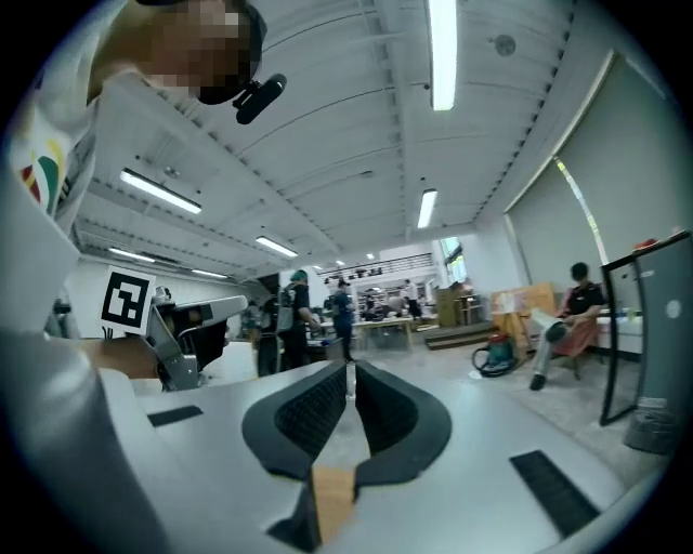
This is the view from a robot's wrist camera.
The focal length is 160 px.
Question: How far away from the viewer does the spot at pixel (223, 321) sit?
Answer: 21 cm

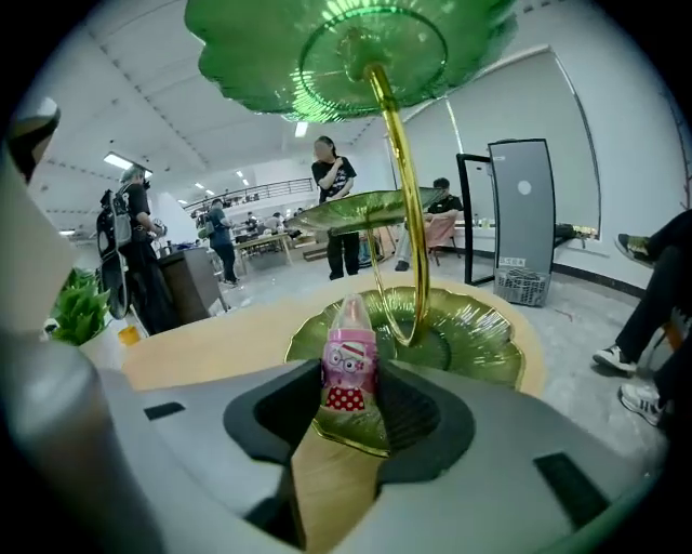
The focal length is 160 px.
Question: How far away from the viewer does the spot at pixel (217, 373) sit?
Answer: 20 cm

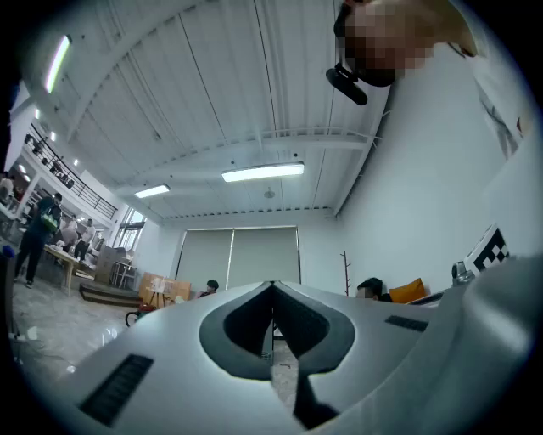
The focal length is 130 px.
Question: How far away from the viewer does the spot at pixel (199, 173) sit?
Answer: 218 cm

